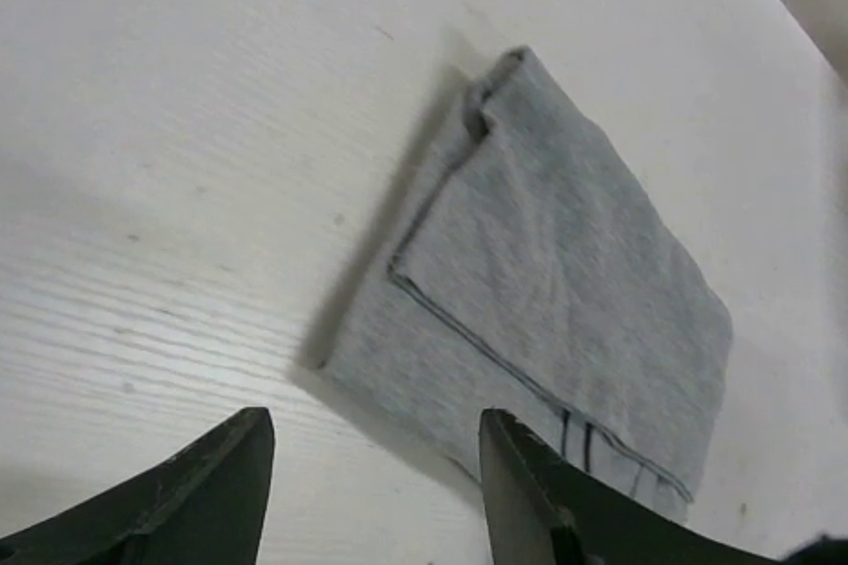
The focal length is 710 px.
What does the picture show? A folded piece of fabric lies on a pale, wood-grained surface, with two gripper fingers at the bottom of the view.
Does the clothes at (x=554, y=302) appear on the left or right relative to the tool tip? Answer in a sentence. Relative to the gripper, the clothes at (x=554, y=302) is on the right.
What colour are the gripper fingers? The gripper fingers are black.
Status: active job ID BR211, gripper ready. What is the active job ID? It's BR211.
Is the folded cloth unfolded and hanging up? No, it's folded and lying flat.
